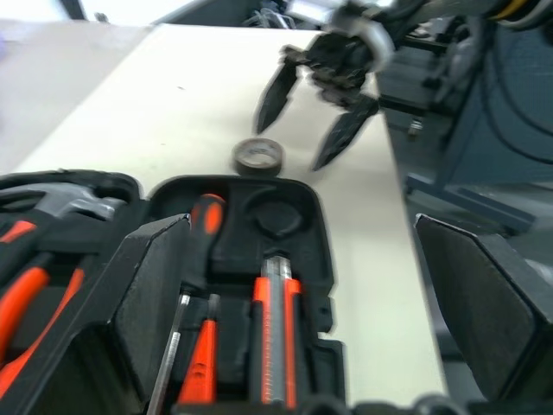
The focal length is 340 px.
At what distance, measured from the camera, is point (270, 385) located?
0.18 m

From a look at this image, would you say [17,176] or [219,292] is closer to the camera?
[219,292]

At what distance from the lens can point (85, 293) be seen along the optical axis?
0.205 ft

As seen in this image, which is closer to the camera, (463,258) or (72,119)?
(463,258)

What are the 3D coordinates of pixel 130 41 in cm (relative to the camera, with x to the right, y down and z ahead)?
(-23.9, -27.7, 55.9)

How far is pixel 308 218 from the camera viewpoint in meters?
0.27

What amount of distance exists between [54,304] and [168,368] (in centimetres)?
9.0

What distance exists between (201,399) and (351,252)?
15.0 cm

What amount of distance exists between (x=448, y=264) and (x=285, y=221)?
0.19 meters

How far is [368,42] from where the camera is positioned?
10.98 inches

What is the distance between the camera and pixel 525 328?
0.06m

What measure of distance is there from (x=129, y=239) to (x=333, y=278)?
16.5 centimetres

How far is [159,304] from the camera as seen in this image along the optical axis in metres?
0.08

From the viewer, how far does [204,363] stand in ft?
0.61

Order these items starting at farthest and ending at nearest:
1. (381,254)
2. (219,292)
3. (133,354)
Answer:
(381,254)
(219,292)
(133,354)

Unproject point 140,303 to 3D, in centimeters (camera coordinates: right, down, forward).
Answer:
(-2.7, 1.9, 6.7)

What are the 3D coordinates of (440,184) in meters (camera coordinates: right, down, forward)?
(0.582, -0.085, 1.204)

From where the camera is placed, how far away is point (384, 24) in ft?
0.91

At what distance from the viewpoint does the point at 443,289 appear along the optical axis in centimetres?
8.8

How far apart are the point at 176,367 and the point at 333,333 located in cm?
9.9

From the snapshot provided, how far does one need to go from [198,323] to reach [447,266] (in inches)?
6.15

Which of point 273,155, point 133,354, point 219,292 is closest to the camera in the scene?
point 133,354

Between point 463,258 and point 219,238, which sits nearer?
point 463,258
